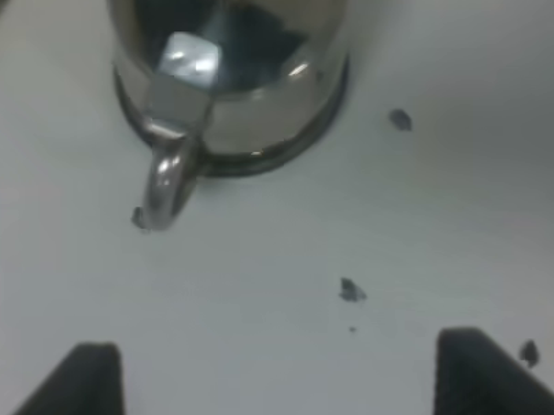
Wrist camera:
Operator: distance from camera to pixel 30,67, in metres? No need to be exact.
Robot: Approximately 0.33 m
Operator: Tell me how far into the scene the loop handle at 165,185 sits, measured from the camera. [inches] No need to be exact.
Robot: Approximately 10 in
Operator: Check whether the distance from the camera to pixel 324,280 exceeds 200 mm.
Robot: Yes
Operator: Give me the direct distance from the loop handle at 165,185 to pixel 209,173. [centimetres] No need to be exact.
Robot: Approximately 7 cm
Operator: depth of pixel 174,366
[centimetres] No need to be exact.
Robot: Approximately 32 cm
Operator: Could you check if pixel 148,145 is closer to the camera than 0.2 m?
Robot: No
